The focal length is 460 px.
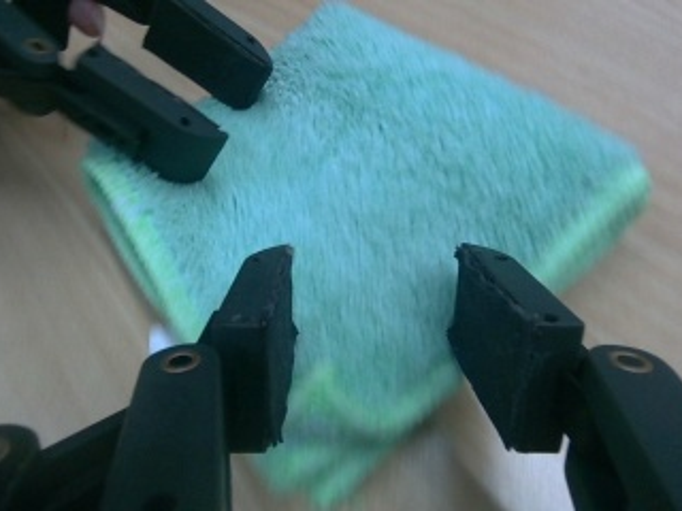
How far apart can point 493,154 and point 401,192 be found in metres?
0.025

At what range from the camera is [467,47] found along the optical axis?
7.91 inches

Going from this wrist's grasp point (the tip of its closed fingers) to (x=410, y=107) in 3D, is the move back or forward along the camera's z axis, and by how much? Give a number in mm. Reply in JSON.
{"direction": "forward", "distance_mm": 28}

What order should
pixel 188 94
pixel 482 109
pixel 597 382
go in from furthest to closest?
pixel 188 94
pixel 482 109
pixel 597 382

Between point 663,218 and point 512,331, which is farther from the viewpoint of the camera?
point 663,218

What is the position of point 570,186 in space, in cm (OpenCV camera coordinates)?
(5.1, -1.5, 10.3)

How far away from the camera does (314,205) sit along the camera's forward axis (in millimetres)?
130

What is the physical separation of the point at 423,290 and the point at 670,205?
0.318 ft

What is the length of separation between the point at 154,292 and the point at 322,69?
0.097 meters

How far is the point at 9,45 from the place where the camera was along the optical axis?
112 mm

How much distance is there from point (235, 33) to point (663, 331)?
0.513 feet

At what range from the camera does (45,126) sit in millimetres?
206

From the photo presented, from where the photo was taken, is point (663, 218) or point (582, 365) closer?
point (582, 365)

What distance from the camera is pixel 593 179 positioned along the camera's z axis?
0.335 ft

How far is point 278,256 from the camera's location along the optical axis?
8.9 cm

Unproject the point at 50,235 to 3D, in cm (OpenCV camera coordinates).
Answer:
(-10.7, -0.7, 16.8)

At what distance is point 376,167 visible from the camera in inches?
5.19

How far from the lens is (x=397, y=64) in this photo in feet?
0.504

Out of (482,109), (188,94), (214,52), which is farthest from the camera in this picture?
(188,94)

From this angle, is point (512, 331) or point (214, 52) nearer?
point (512, 331)

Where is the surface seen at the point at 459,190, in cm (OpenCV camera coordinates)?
(2.9, -1.6, 11.6)

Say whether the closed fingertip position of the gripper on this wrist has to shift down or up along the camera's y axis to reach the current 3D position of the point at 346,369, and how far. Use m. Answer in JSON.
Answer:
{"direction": "down", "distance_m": 0.019}

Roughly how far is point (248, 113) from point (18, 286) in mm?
99

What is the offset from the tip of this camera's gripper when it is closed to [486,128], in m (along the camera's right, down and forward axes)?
(0.031, -0.040, 0.010)

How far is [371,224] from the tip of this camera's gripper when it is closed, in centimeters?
1.5

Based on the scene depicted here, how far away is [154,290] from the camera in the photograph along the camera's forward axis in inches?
5.17

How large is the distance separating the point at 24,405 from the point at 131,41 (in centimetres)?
18.9
